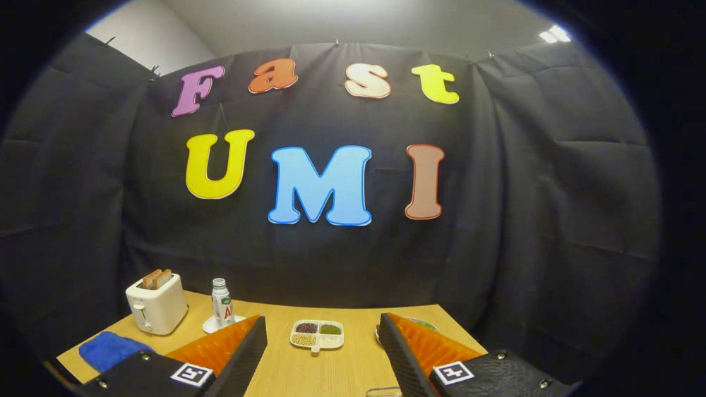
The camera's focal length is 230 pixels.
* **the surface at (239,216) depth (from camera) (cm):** 75
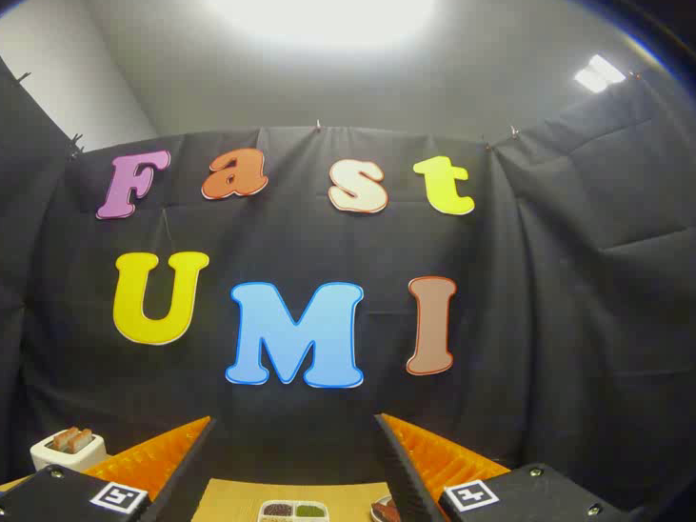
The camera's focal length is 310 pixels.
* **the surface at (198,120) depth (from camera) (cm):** 193
